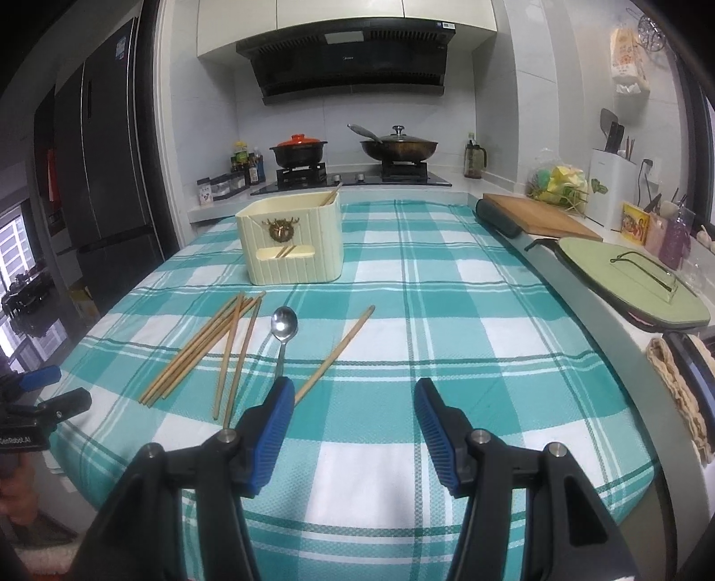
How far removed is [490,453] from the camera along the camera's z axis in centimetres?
6.5

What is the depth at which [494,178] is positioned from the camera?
0.97 meters

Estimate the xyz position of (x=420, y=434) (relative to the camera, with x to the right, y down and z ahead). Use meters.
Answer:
(0.057, 0.105, 0.210)

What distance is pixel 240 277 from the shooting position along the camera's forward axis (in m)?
0.48

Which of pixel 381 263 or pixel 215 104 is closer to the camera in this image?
pixel 381 263

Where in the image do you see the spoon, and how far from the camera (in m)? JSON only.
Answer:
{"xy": [285, 323], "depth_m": 0.329}

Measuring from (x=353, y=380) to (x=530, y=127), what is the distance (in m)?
1.05

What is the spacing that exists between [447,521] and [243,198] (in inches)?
42.97

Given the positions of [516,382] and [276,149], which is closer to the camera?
[516,382]

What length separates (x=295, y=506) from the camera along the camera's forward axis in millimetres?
159

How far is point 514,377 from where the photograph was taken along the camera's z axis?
246 mm

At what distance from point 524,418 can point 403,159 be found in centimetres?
99.2

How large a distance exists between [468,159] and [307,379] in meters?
1.29

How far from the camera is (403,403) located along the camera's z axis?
9.44 inches

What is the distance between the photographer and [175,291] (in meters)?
0.46

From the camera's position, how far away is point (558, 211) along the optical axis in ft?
1.83

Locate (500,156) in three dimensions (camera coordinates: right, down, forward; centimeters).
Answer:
(61.6, -63.6, 89.5)

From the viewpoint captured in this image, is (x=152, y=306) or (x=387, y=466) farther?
(x=152, y=306)
